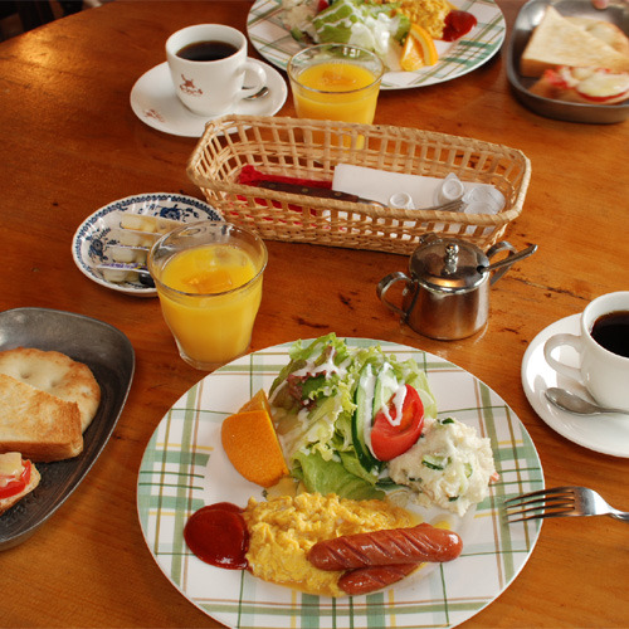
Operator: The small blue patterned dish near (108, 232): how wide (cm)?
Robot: About 10.9 cm.
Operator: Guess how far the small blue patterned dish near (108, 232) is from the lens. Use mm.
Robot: About 819 mm.
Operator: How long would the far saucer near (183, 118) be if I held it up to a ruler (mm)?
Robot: About 146 mm.
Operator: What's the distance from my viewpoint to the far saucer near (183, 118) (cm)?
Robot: About 94.7 cm.
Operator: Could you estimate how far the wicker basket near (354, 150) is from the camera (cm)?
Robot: About 85.8 cm.
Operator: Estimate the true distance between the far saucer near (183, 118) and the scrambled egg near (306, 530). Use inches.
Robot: About 18.3 in.
